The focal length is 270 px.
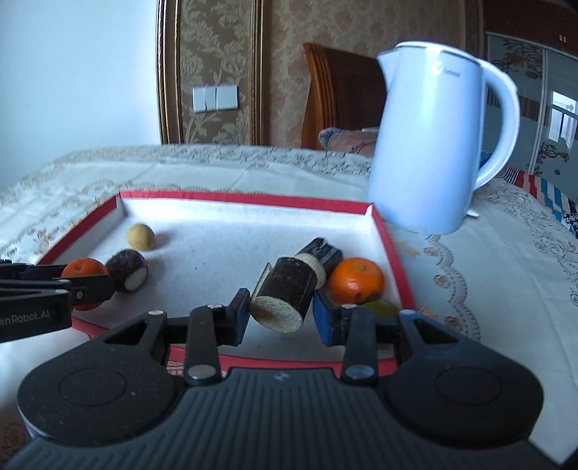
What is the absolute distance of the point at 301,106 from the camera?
116.6 cm

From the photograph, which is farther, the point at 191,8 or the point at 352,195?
the point at 191,8

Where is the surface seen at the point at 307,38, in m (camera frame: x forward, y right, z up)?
(1.016, 0.126, 0.875)

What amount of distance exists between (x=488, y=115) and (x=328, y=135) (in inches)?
114.97

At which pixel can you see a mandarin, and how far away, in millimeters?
(356, 280), 185 millimeters

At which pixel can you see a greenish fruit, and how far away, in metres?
[381, 307], 0.162 metres

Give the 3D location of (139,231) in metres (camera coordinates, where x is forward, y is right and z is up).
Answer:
(0.245, -0.141, -0.003)

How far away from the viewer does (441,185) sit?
0.279 metres

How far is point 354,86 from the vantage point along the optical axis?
44.89 inches

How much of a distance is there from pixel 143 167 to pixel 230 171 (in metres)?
0.201

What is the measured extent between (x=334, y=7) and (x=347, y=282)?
1.409 metres

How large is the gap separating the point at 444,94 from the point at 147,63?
36.47 inches

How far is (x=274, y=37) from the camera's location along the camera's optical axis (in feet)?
3.086

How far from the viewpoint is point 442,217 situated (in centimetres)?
29.5

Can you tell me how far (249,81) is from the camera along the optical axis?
0.943m

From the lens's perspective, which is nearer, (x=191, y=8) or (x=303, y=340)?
(x=303, y=340)

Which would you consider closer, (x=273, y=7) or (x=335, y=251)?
(x=335, y=251)

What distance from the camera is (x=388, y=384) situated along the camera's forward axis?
0.050 metres

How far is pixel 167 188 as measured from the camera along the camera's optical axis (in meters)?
0.399
